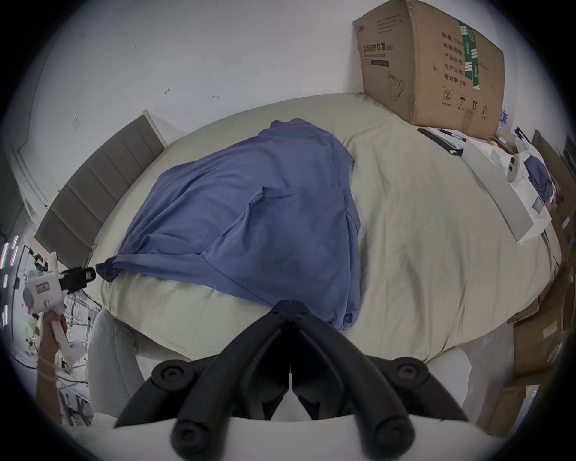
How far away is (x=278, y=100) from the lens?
2.811 ft

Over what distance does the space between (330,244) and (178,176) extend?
20.62 inches

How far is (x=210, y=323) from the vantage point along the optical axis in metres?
0.19

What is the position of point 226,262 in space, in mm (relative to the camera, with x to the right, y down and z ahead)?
(-86, 44, 225)

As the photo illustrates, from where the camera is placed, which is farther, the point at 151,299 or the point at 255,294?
the point at 151,299

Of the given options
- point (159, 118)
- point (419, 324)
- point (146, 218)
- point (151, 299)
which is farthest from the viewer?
point (159, 118)

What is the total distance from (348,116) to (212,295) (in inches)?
25.52

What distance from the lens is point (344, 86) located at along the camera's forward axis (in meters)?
0.75

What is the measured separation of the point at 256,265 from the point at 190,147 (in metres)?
0.78

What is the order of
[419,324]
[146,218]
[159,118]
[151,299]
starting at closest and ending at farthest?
[419,324]
[151,299]
[146,218]
[159,118]

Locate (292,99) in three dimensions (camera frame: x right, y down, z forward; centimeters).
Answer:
(2.7, -77.3, 81.6)

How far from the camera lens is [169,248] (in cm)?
27.4

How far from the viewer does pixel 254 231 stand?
9.27 inches

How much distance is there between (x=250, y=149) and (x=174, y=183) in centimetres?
26.5

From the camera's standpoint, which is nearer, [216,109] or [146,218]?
[146,218]

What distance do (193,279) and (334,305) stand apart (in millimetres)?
204

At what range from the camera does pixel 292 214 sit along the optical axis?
0.812 ft

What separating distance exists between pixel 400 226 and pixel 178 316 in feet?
1.16

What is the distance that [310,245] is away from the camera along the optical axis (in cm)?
21.6

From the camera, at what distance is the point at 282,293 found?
18.9cm

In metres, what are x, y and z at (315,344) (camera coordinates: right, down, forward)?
(0.012, 0.050, 0.064)

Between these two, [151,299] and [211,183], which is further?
[211,183]

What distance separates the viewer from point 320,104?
25.18 inches
